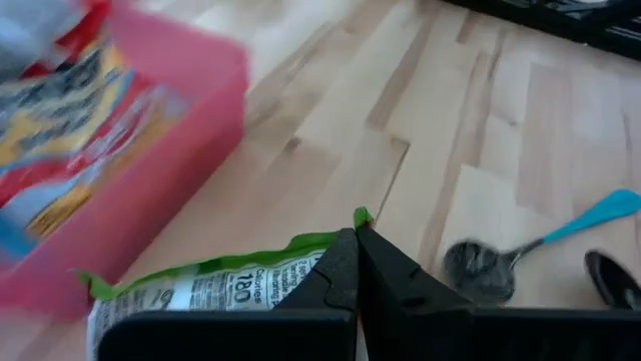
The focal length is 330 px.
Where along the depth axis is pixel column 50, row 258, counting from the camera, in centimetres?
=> about 13 centimetres
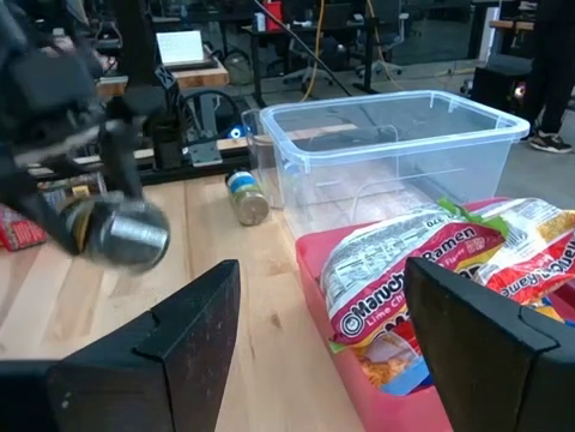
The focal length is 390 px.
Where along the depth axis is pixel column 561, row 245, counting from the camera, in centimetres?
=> about 29 centimetres
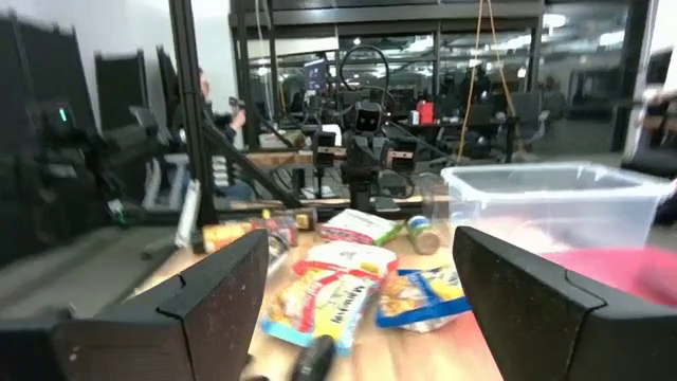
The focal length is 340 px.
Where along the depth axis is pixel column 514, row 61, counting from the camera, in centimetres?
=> about 440 centimetres
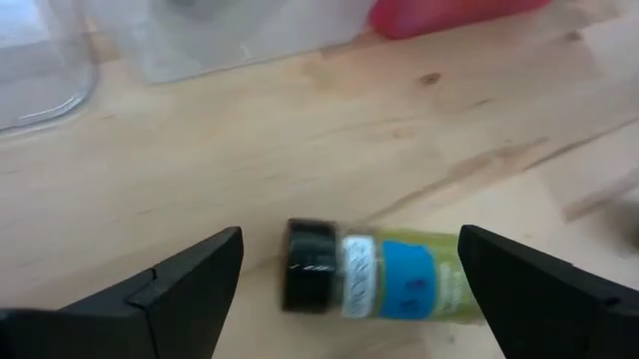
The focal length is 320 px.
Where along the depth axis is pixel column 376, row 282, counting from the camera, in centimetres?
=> about 14 centimetres
